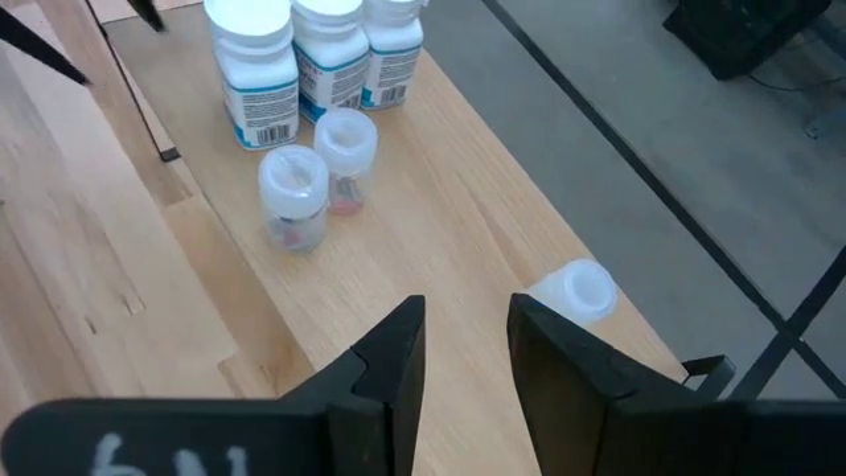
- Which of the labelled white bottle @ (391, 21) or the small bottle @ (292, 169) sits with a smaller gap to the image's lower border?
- the small bottle
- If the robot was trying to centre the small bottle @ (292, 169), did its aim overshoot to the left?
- no
